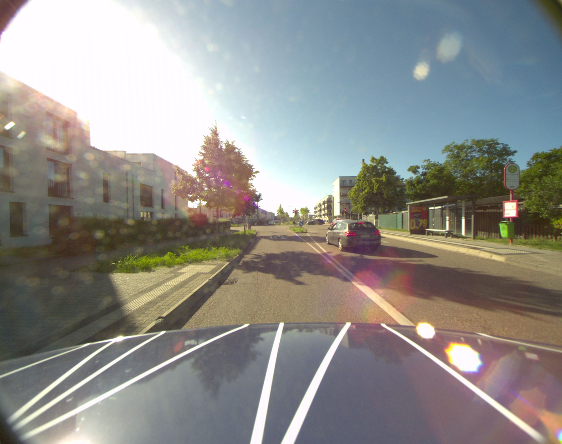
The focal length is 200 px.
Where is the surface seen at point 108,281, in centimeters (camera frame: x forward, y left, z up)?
(511, 451, -147)

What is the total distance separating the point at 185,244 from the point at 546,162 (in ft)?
154

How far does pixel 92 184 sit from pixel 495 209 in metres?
26.6

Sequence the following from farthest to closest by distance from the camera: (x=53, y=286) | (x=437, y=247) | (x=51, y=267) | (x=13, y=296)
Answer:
(x=437, y=247) → (x=51, y=267) → (x=53, y=286) → (x=13, y=296)

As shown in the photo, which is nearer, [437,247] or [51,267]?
[51,267]

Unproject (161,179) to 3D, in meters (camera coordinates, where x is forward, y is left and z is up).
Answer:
(23.80, 14.51, 5.36)

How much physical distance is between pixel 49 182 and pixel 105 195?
3.92m

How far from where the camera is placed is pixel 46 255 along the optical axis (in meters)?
8.44

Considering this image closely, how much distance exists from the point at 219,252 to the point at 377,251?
7457mm

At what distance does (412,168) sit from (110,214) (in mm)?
39827

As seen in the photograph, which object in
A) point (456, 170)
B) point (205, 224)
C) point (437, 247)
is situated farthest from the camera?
point (456, 170)

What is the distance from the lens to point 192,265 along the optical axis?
23.0 ft

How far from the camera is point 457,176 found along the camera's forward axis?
101 ft

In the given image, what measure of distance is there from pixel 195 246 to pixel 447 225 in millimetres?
15529

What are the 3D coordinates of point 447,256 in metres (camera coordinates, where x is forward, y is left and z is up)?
(8.10, -6.78, -1.31)

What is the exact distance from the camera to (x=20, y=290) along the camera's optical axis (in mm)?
4381

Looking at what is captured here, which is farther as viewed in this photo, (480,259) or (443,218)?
(443,218)

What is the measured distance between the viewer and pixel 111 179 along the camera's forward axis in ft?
54.5

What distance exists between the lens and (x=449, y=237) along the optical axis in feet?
41.4

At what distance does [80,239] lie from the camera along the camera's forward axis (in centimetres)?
819

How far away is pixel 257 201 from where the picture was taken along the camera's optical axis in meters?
22.8

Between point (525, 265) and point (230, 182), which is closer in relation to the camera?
point (525, 265)

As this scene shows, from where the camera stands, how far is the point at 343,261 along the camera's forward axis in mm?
7859
